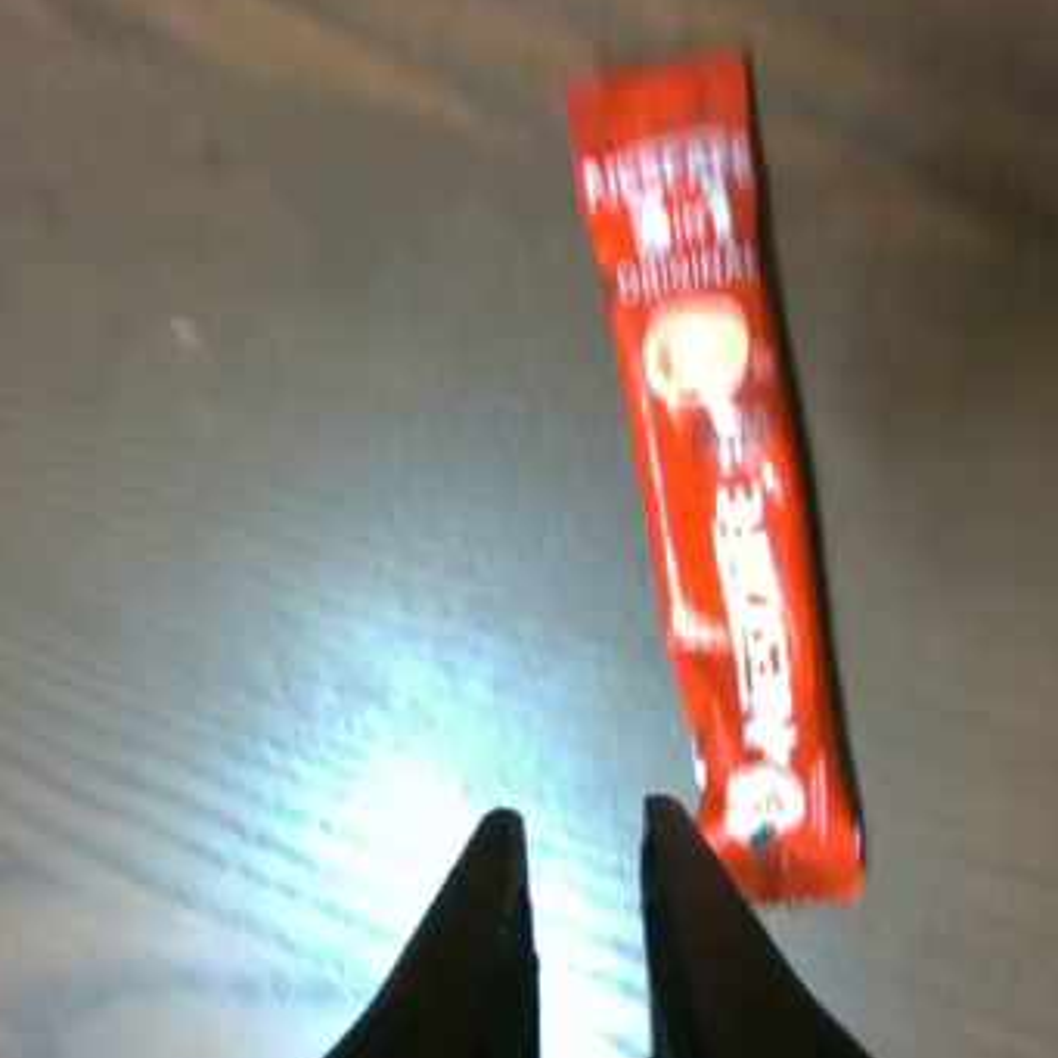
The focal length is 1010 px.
**Question:** I need the width of the red snack packet at column 662, row 119. A rough figure will do. Spell it out.
**Answer:** Three centimetres

**Question:** What's the camera's distance to the red snack packet at column 662, row 119? A rough figure will do. Spell it out.
**Answer:** Eighteen centimetres

**Question:** What is the maximum extent of the red snack packet at column 662, row 119? A rough figure will do. Spell it out.
**Answer:** Sixteen centimetres

